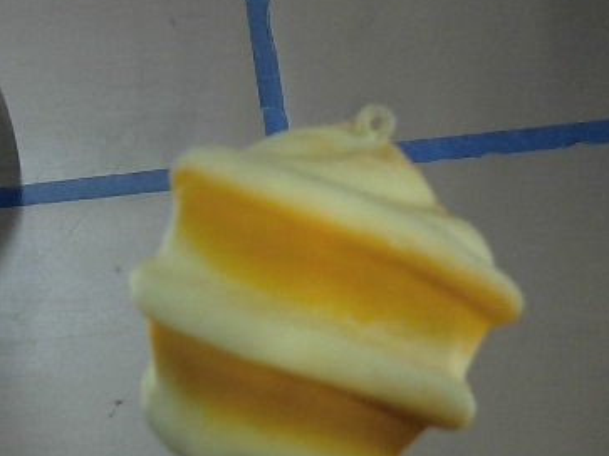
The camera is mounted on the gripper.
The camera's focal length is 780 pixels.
How far from the camera would you say the spot at pixel (x=566, y=436) is (cm)? Answer: 37.9 centimeters
Range to the spot at pixel (x=349, y=176) (cm)? Answer: 14.0 centimeters
Guess how far the spot at pixel (x=259, y=227) is from the lens. Answer in cm. Answer: 13.0 centimeters
